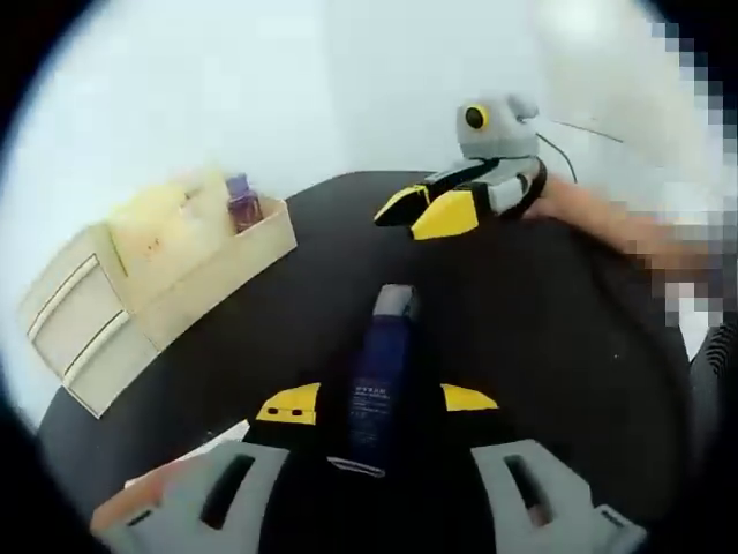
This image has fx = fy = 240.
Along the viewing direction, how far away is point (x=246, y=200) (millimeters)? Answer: 246 mm
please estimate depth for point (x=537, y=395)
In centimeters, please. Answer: 10.7 cm
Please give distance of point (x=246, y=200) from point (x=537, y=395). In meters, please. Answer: 0.323 m
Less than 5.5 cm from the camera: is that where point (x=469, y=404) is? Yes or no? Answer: no
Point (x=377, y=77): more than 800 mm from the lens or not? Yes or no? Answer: no
